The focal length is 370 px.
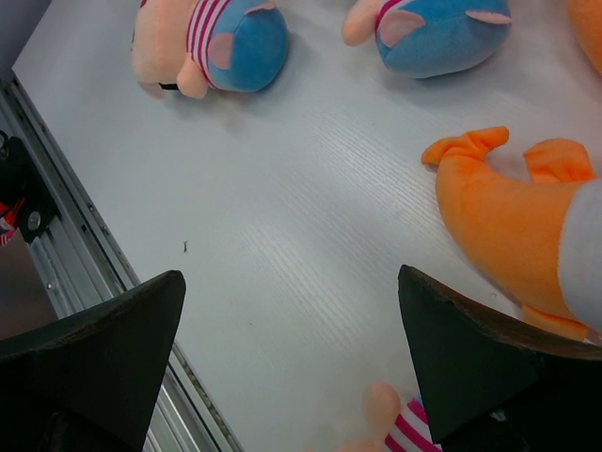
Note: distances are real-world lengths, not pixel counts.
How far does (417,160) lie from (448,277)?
0.311 ft

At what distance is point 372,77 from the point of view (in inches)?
12.96

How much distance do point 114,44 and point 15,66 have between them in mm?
277

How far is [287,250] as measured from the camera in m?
0.337

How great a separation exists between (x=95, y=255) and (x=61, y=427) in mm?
441

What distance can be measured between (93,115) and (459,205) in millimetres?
506

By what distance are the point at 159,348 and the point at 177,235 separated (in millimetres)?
295

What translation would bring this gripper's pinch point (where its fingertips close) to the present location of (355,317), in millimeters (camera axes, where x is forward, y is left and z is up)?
(148, -47, -52)

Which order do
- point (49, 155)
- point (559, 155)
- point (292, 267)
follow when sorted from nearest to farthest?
point (559, 155) < point (292, 267) < point (49, 155)

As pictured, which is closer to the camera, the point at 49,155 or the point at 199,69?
the point at 199,69

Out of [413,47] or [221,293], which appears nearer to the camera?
[413,47]

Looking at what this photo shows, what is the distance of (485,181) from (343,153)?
0.129 metres

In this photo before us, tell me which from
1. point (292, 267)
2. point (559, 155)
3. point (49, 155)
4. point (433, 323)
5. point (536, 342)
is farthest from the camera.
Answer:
point (49, 155)

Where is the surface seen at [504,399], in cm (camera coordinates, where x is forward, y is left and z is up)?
(7.0, -3.8, -3.2)

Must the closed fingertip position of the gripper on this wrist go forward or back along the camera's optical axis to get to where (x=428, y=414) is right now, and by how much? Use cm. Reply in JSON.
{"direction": "back", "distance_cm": 3.4}

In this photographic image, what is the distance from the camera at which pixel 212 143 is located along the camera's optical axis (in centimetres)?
40.4

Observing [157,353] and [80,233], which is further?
[80,233]

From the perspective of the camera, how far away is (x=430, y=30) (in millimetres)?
245

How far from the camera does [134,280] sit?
0.421 meters

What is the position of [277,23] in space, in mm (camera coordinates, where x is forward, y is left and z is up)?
(340, 23, 189)

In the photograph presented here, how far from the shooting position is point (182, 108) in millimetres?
437

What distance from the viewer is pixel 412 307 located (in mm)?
128

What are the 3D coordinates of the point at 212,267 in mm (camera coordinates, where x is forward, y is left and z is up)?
(373, 91, -39)

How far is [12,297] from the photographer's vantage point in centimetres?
52.4

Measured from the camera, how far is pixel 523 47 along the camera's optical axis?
0.276 meters

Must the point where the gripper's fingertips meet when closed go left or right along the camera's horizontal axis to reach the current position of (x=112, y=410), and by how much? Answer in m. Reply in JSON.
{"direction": "left", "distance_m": 0.043}

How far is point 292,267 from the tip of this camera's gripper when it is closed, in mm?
183
